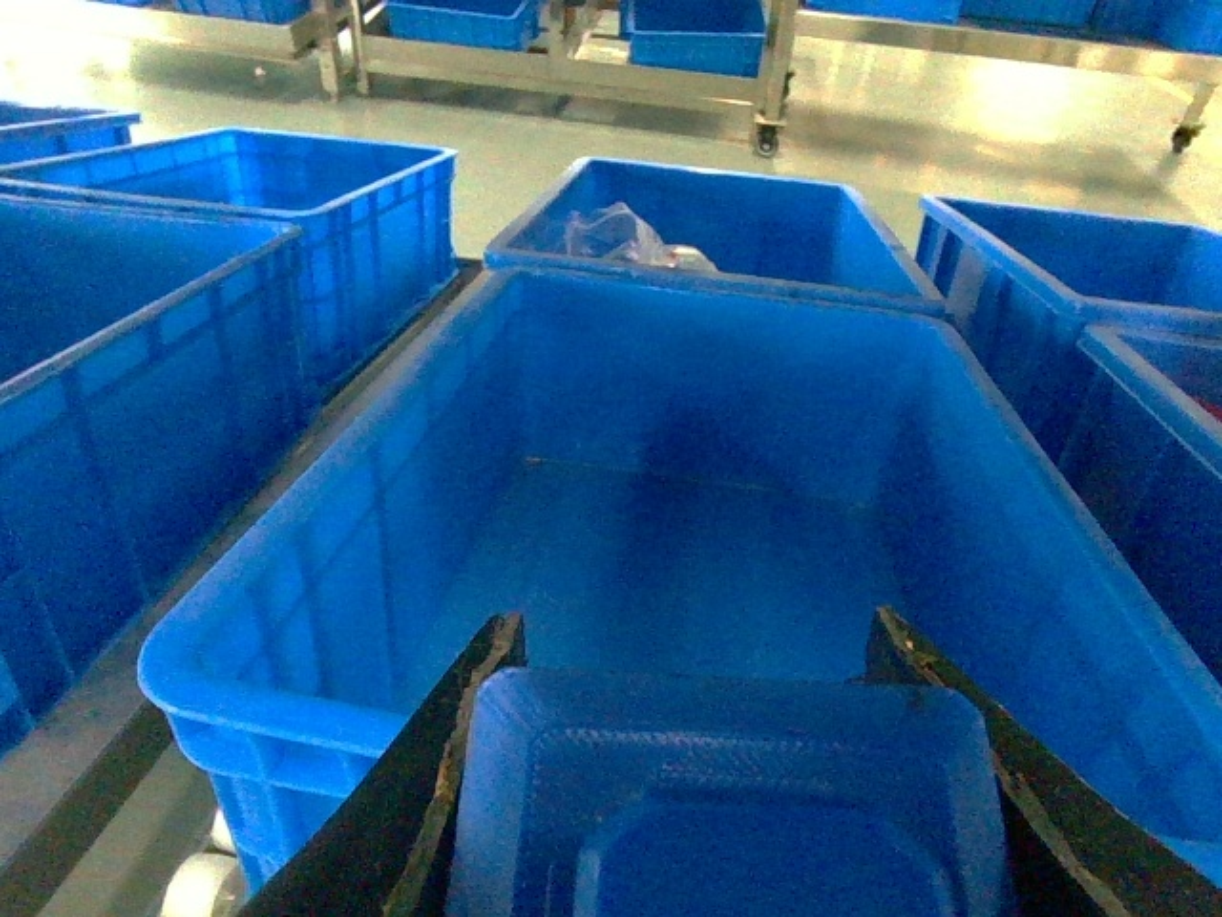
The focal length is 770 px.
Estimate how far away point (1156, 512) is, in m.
0.447
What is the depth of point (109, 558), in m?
0.413
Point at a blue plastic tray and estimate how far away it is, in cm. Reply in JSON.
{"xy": [833, 228], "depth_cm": 93.4}
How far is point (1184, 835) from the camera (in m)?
0.226
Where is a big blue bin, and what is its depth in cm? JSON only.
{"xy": [694, 478], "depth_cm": 61.6}
